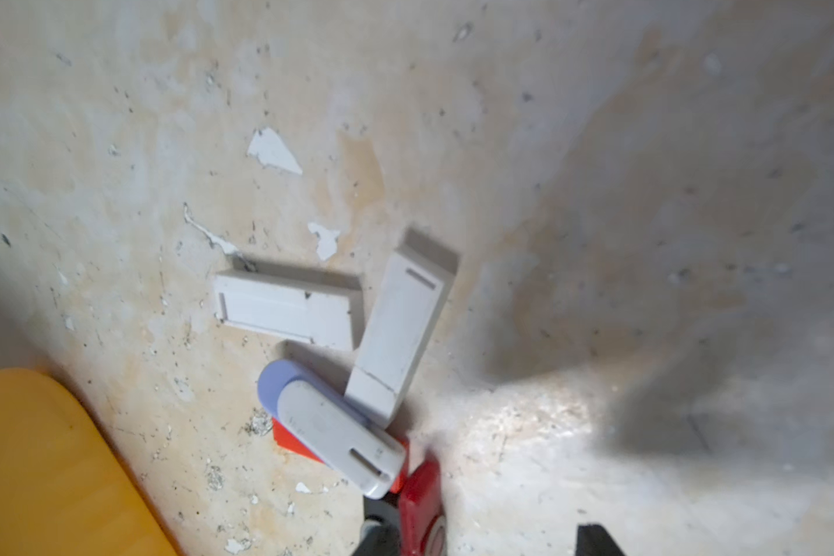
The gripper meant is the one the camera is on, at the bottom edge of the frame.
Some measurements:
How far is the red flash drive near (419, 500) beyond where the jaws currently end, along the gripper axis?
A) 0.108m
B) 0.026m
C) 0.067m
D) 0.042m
B) 0.026m
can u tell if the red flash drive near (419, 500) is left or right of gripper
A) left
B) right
A) left
